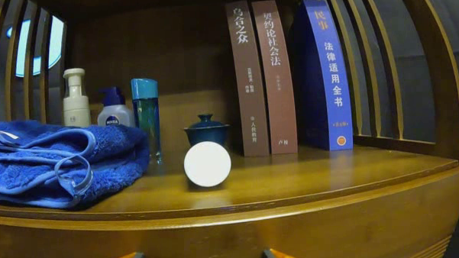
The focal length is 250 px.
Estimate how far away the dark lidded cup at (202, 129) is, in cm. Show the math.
Real size ≈ 6.6 cm
Endpoints: (185, 129), (228, 129)
Size in pixels = 228 - 185 = 43 px
Depth = focal length · real size / size in pixels = 250 · 6.6 / 43 = 38.4 cm
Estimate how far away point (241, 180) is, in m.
0.21
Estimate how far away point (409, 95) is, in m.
0.57
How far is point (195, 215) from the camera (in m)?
0.14
